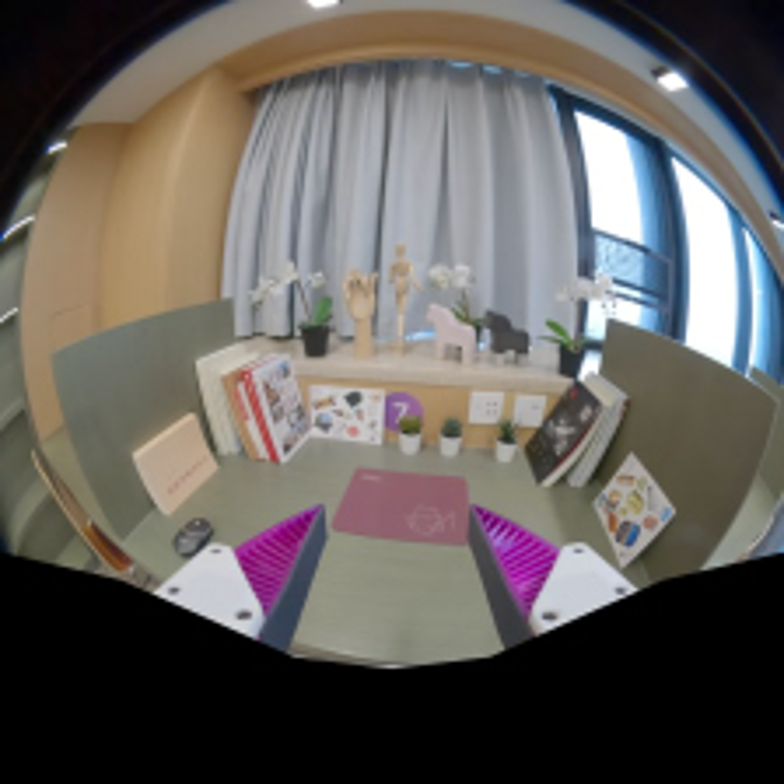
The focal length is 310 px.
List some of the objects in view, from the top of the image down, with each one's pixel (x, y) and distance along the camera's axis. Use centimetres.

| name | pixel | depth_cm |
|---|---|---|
| grey curtain | [449, 162] | 89.2 |
| wooden mannequin figure | [400, 274] | 86.3 |
| white potted orchid | [449, 278] | 83.4 |
| wooden hand model | [358, 292] | 79.0 |
| white horse figurine | [449, 327] | 80.9 |
| white potted orchid | [316, 327] | 83.0 |
| black horse figurine | [502, 337] | 79.1 |
| white potted orchid | [572, 344] | 72.5 |
| book | [208, 372] | 66.0 |
| book | [271, 386] | 70.5 |
| book | [614, 400] | 54.1 |
| book | [348, 414] | 83.6 |
| book | [572, 421] | 63.7 |
| small potted plant | [453, 428] | 76.6 |
| small potted plant | [411, 428] | 78.4 |
| small potted plant | [505, 446] | 72.8 |
| book | [176, 463] | 55.1 |
| maroon desk mat | [376, 502] | 61.0 |
| black computer mouse | [190, 537] | 42.4 |

